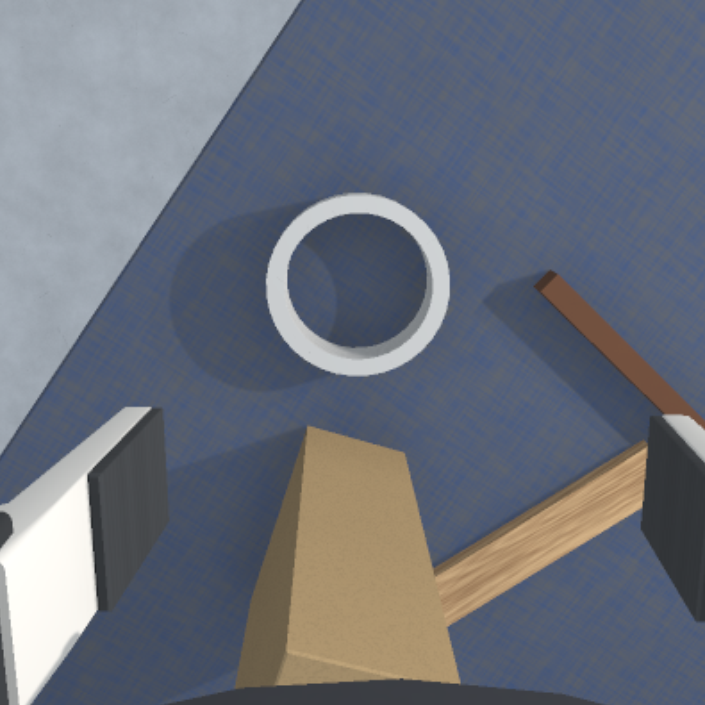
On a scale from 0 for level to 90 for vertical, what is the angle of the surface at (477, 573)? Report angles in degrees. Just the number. 0
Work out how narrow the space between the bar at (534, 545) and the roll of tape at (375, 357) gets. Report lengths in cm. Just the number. 12.3
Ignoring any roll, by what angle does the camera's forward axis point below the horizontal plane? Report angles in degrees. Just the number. 75
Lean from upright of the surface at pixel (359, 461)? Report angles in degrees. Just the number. 0
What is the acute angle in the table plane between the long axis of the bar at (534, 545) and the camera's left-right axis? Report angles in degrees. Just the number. 32
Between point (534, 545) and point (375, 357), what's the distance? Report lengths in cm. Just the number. 15.1
